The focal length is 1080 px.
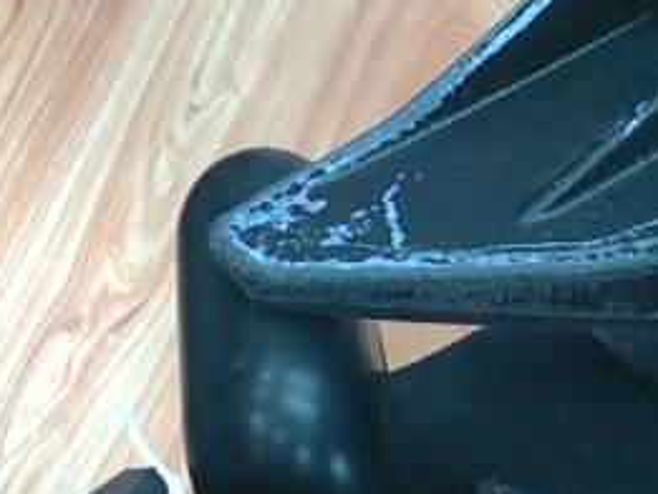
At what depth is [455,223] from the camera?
12.6 cm

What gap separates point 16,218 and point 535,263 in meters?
0.236

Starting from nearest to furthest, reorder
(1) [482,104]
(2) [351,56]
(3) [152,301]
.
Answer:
1. (1) [482,104]
2. (3) [152,301]
3. (2) [351,56]

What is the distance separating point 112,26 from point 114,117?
3.3 cm

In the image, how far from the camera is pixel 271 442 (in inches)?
4.63

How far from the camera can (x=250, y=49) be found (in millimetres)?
384

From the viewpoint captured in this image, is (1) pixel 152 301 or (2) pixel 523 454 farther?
(1) pixel 152 301

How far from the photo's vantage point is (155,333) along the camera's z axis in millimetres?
328

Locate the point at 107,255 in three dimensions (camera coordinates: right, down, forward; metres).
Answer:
(-0.067, 0.003, 0.332)

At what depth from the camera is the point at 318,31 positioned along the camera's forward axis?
400 millimetres

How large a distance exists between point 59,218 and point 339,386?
0.224 m

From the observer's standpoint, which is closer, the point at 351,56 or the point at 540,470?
the point at 540,470

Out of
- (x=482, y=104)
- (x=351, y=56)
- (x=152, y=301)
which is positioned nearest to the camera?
(x=482, y=104)

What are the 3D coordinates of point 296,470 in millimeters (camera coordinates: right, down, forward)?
(-4, 25, 117)

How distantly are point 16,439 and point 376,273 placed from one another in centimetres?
20.6

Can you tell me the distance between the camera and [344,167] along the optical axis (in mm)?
134

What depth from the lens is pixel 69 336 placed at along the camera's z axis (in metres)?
0.317

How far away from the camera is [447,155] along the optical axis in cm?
13.4

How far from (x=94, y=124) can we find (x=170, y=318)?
0.217 ft

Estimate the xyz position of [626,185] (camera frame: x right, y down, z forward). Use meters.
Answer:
(0.035, -0.007, 0.127)

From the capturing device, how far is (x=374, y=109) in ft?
1.301

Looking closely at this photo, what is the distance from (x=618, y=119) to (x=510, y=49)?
0.64 inches
